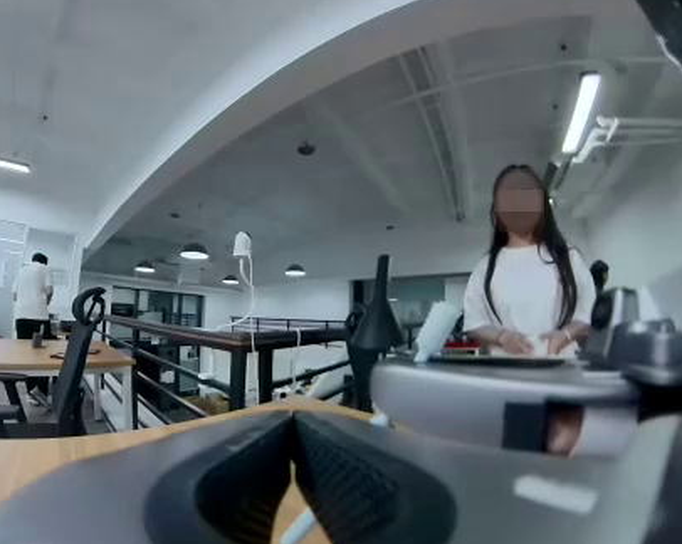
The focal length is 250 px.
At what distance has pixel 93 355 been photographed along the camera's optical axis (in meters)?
1.03

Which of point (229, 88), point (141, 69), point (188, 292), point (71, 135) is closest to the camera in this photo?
point (229, 88)

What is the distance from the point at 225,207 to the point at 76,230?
9.105 feet

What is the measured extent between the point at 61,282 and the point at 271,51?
4.51m

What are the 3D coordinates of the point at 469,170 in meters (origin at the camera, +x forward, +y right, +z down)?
(4.006, 2.158, -1.659)

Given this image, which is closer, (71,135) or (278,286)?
(71,135)

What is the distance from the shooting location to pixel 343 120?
113.94 inches

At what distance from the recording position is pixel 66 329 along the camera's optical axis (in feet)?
5.47

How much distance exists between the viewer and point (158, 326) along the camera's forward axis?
1197 mm

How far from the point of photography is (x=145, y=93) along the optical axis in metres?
1.97

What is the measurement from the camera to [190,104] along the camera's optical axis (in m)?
1.48

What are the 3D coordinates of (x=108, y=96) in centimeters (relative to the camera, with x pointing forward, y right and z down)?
(180.9, -252.3, -212.4)

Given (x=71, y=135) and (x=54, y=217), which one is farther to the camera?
(x=54, y=217)

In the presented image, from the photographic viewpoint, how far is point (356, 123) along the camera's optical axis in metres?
2.97

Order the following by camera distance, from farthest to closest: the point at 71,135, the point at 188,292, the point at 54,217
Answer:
the point at 188,292 > the point at 54,217 > the point at 71,135

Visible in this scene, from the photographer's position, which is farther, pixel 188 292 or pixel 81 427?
pixel 188 292

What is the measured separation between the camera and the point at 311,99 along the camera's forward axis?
253.2 centimetres

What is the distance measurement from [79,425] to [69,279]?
3853mm

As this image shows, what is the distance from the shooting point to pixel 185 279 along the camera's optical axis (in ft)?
16.52

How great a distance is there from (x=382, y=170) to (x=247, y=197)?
2.38 meters

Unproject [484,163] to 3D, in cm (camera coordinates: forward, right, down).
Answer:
(381.1, 233.8, -171.0)

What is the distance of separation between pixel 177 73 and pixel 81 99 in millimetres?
1344

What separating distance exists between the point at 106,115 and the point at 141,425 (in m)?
3.55
